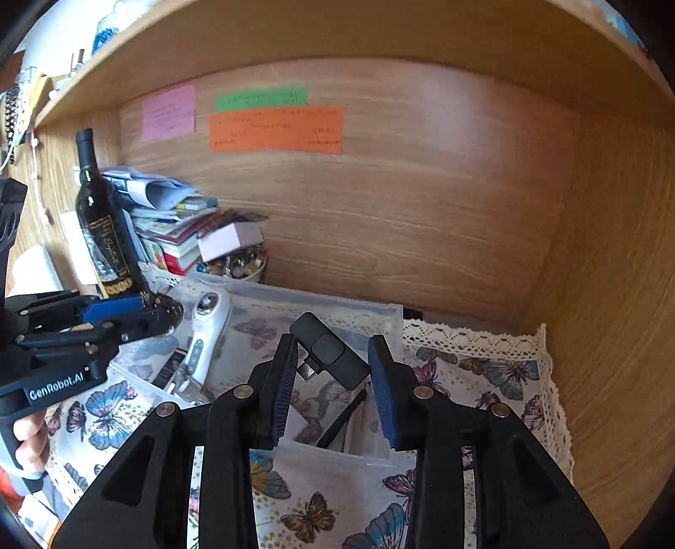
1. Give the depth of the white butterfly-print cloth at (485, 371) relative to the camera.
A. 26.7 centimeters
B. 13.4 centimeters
A
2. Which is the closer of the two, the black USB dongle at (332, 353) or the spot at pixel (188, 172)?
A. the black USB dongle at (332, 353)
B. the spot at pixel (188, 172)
A
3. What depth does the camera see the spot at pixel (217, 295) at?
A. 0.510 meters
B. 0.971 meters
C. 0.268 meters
C
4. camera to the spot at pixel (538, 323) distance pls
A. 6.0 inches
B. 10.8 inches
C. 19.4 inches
B
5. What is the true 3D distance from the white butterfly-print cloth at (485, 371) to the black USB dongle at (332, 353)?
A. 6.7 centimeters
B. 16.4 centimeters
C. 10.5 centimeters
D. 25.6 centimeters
D
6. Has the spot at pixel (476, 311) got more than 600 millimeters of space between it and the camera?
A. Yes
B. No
B
